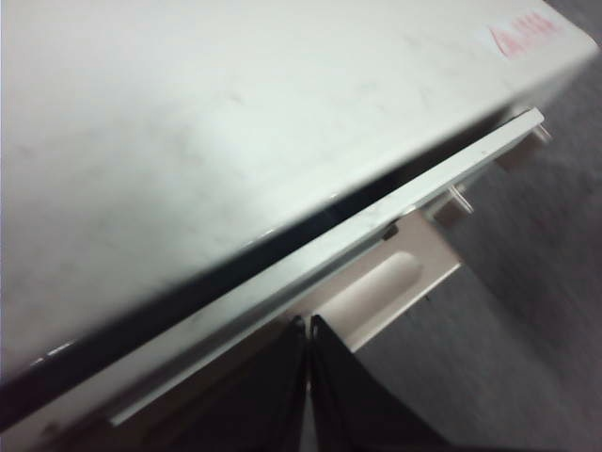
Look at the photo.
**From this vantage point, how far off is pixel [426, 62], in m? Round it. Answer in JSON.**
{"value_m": 0.18}

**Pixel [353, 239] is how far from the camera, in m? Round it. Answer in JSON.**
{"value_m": 0.13}

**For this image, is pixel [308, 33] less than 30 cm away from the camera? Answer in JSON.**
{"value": true}

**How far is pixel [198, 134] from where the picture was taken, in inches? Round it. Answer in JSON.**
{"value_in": 5}

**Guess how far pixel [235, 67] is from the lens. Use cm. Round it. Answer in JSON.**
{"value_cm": 15}

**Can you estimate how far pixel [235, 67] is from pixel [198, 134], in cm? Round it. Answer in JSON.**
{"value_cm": 3}

